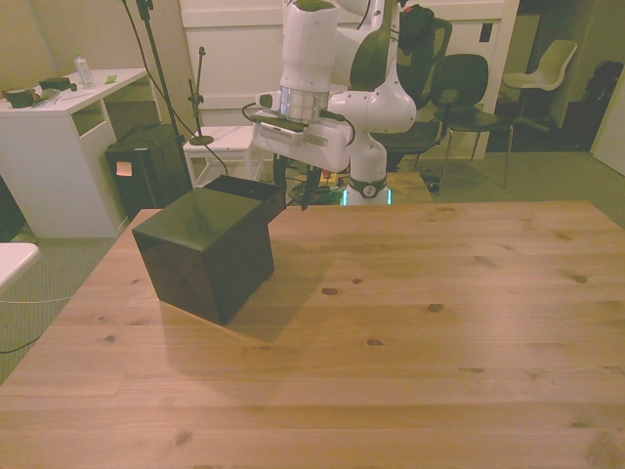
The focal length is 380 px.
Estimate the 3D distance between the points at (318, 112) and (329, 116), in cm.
1.9
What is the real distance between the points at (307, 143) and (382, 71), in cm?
17.8
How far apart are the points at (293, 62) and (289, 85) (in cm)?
3.6
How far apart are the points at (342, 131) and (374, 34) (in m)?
0.178
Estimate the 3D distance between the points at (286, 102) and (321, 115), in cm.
6.3
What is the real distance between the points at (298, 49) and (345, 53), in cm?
10.2
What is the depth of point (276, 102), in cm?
65.3
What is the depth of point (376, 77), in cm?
66.5
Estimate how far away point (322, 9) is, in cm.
57.6
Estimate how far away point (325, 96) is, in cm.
63.8
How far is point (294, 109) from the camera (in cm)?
63.4
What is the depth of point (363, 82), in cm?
67.2
